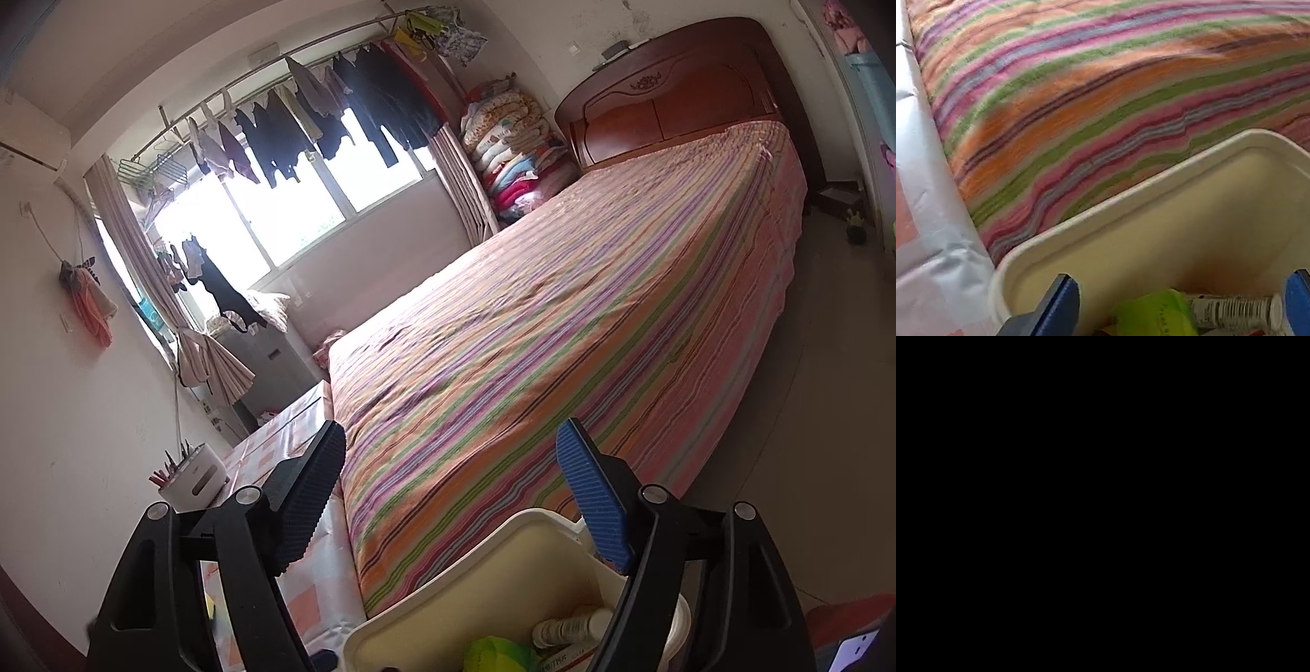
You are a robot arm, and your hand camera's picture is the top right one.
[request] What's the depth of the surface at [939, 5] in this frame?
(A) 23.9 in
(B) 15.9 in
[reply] B
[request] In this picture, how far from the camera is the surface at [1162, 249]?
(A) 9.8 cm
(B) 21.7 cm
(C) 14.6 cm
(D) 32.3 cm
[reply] B
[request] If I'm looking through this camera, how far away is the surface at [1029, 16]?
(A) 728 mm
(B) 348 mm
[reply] B
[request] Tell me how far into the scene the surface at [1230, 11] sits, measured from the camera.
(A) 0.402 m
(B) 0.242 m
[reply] A
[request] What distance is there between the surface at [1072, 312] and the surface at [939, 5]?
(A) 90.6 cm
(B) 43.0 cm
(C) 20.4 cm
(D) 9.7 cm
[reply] B
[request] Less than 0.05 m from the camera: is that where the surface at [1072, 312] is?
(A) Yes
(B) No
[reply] B
